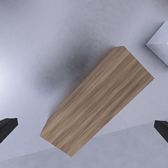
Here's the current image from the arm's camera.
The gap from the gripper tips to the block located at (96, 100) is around 0.7 inches.
